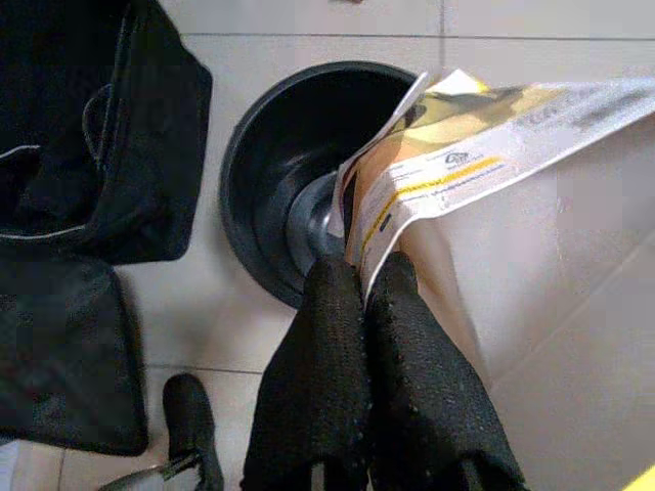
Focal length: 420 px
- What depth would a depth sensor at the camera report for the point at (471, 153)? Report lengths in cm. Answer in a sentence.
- The estimated depth of the point at (471, 153) from the camera is 10.3 cm.
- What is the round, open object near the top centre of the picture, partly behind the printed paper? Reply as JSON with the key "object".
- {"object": "bin"}
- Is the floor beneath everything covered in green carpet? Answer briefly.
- No, it has pale tiles.
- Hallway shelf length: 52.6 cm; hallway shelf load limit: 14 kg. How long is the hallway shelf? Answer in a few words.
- 52.6 cm
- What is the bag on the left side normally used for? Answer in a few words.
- Carrying and storing things
